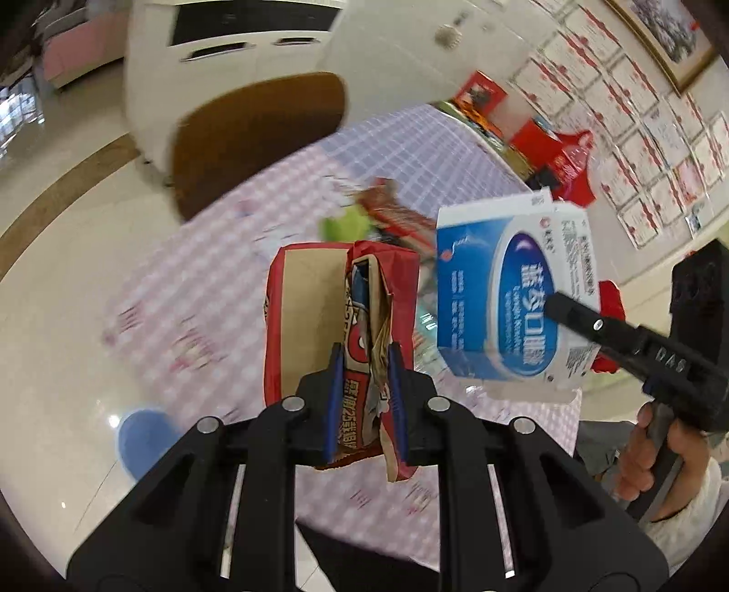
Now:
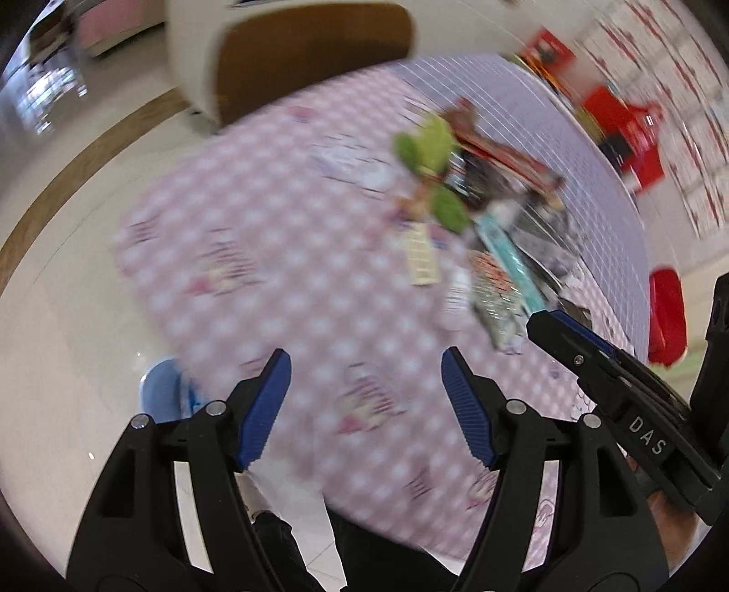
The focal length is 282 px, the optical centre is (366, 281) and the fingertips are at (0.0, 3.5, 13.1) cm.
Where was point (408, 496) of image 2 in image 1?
[354, 505]
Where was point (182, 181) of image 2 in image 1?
[154, 276]
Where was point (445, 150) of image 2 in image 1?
[363, 233]
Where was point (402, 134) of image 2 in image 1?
[327, 219]
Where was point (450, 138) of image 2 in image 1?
[366, 220]
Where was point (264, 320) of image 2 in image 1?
[232, 386]
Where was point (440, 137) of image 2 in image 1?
[357, 222]
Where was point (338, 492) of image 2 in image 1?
[300, 504]
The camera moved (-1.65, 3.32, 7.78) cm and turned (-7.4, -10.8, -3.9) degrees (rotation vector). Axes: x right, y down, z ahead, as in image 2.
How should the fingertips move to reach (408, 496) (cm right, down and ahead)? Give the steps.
Match in image 1: (354, 505)
Lens distortion: too large to triangulate
Depth ≈ 17.6 cm
Right of the camera ≈ 3.3 cm
Down from the camera ≈ 17.3 cm
From the fingertips = (right, down, depth) - fingertips = (3.3, 17.3, 17.6) - (0.0, 3.5, 13.1) = (3.3, 13.8, 4.5) cm
Between the fingers? no
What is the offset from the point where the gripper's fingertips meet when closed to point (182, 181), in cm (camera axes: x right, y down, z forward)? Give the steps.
Match in image 1: (154, 276)
Lens distortion: too large to triangulate
Depth ≈ 19.1 cm
Right of the camera ≈ -15.7 cm
Down from the camera ≈ -8.5 cm
From the fingertips = (right, down, depth) - fingertips = (-15.7, -8.5, 19.1) - (0.0, 3.5, 13.1) = (-15.7, -12.0, 6.0) cm
Between the fingers? no
